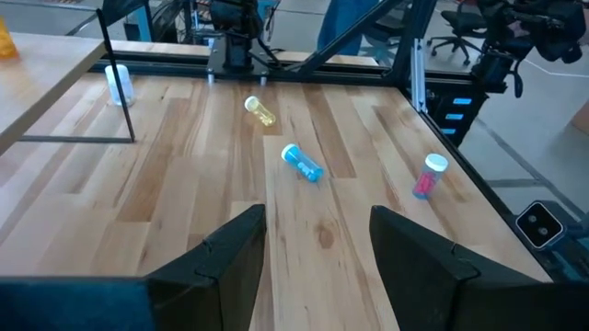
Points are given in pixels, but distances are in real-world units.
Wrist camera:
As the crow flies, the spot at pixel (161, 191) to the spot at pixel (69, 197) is ten centimetres.
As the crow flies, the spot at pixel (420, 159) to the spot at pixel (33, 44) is fifty-two centimetres.
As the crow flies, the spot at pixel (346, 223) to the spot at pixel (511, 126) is two hundred eighty-three centimetres.
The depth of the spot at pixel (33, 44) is thirty-one centimetres.
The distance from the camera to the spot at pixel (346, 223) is thirty-seven centimetres.
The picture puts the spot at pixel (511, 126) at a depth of two hundred fifty-three centimetres.
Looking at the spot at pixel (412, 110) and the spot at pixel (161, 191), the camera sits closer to the spot at pixel (161, 191).
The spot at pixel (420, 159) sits forty-nine centimetres from the camera.
